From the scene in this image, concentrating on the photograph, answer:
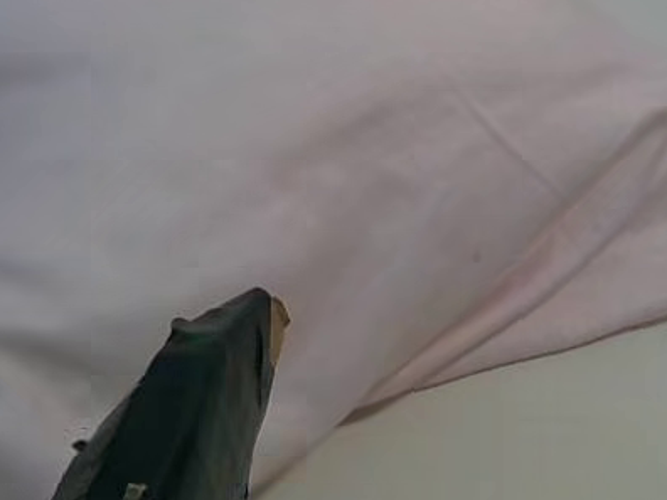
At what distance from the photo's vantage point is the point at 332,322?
198mm

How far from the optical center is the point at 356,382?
21.3 cm

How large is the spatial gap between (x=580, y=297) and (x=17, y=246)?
19.8cm

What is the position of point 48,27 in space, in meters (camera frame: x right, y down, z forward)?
(-0.071, -0.056, 0.179)

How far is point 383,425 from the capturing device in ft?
0.806

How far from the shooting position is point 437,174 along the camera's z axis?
0.209m

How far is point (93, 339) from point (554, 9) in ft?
0.609

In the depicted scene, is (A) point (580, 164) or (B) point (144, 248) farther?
(A) point (580, 164)

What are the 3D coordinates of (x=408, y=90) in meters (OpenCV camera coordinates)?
(0.022, -0.047, 0.199)

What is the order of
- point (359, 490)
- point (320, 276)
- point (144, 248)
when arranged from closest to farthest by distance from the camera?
1. point (144, 248)
2. point (320, 276)
3. point (359, 490)

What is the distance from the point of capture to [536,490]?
0.233 meters

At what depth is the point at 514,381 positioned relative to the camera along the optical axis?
263 millimetres

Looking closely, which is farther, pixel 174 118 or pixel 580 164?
pixel 580 164

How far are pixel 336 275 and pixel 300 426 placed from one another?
4.5 centimetres

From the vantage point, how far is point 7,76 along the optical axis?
0.563 ft

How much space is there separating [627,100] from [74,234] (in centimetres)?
18.9

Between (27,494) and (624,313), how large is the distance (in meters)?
0.219

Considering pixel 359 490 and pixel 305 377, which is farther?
pixel 359 490

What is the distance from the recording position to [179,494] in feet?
0.229

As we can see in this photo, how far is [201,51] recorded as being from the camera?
0.182 meters

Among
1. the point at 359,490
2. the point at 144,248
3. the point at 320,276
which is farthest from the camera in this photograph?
the point at 359,490

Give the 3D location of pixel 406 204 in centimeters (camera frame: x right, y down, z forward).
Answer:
(2.2, -1.4, 20.6)

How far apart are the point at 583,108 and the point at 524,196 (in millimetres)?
37
